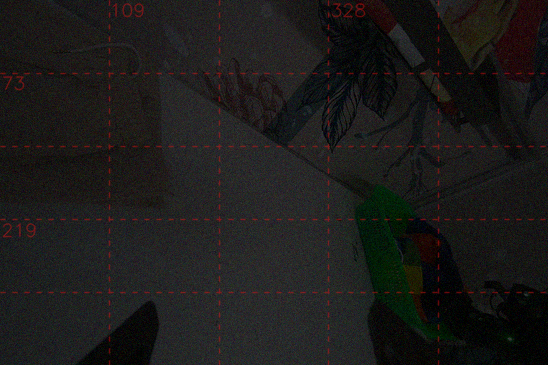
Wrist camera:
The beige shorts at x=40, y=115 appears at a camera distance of 247 millimeters.
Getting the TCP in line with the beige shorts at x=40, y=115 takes 252 millimeters left and 45 millimeters up.
